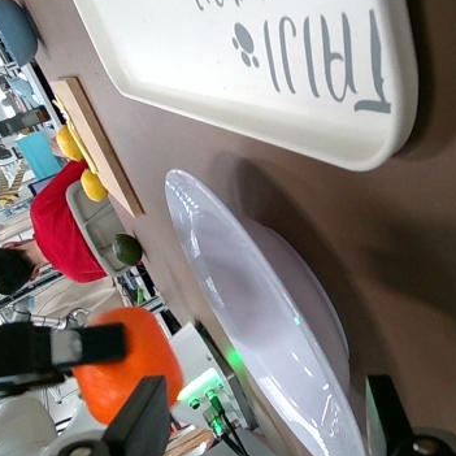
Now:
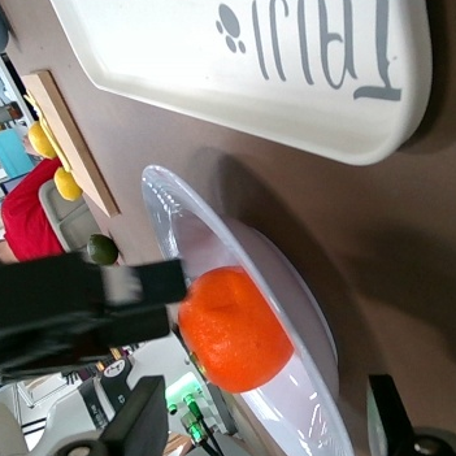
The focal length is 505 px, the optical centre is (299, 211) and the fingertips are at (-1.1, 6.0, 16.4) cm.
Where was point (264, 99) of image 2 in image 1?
[276, 109]
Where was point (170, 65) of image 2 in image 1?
[191, 76]
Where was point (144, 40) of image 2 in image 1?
[167, 53]
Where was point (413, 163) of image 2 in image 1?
[408, 169]
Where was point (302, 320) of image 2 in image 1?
[313, 314]
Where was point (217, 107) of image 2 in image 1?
[234, 116]
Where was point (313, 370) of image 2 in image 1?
[323, 362]
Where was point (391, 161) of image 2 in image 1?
[388, 168]
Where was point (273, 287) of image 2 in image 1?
[287, 285]
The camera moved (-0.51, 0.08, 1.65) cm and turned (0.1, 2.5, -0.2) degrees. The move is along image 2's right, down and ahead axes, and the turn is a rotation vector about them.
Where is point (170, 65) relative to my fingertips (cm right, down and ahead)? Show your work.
In image 1: (191, 76)
Lens distortion: small
With the camera's turn undone = (191, 76) rotated by (-0.1, -2.5, 0.2) degrees = (168, 75)
Shift in y = 75 − 65 = 10 px
Pixels from centre = 75 − 211 = -136 px
Depth = (focal length × move down − pixels from centre × move ahead) ÷ shift = (505 × 0.08 − (-136) × 1.65) ÷ 10 = (40.4 − (-224.4)) ÷ 10 = 264.8 ÷ 10 = 26.5 cm
Right of the camera = (x − centre x) × depth ÷ focal length = (170 − 299) × 26.5 ÷ 505 = -6.8 cm
Down from the camera = (y − centre y) × depth ÷ focal length = (65 − 211) × 26.5 ÷ 505 = -7.7 cm
Offset = (right, down, depth) − fingertips = (-6.8, -7.7, 26.5) − (-1.1, 6.0, 16.4) = (-5.7, -13.7, 10.1) cm
If I closed now, would that point be between the fingertips? no
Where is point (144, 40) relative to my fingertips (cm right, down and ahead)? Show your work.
In image 1: (167, 53)
Lens distortion: small
With the camera's turn undone = (167, 53) rotated by (-0.1, -2.5, 0.2) degrees = (144, 51)
Shift in y = 51 − 40 = 11 px
Pixels from centre = 51 − 211 = -160 px
Depth = (focal length × move down − pixels from centre × move ahead) ÷ shift = (505 × 0.08 − (-160) × 1.65) ÷ 11 = (40.4 − (-264)) ÷ 11 = 304.4 ÷ 11 = 27.7 cm
Right of the camera = (x − centre x) × depth ÷ focal length = (144 − 299) × 27.7 ÷ 505 = -8.5 cm
Down from the camera = (y − centre y) × depth ÷ focal length = (40 − 211) × 27.7 ÷ 505 = -9.4 cm
Offset = (right, down, depth) − fingertips = (-8.5, -9.4, 27.7) − (-1.1, 6.0, 16.4) = (-7.4, -15.4, 11.3) cm
If I closed now, would that point be between the fingertips? no
